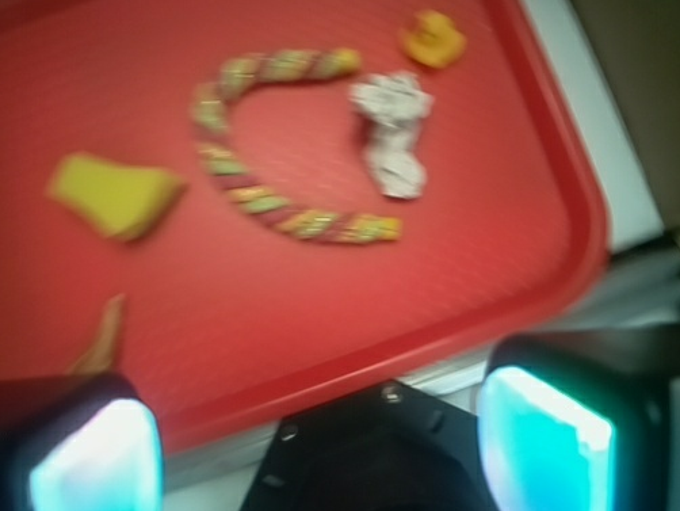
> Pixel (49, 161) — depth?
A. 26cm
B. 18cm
A
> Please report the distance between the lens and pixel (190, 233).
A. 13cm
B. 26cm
B
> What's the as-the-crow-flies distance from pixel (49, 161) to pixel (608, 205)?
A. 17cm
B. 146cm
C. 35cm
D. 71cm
C
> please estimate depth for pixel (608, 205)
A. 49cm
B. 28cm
B
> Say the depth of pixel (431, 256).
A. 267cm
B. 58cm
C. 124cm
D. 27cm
D
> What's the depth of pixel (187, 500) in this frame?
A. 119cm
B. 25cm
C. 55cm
B
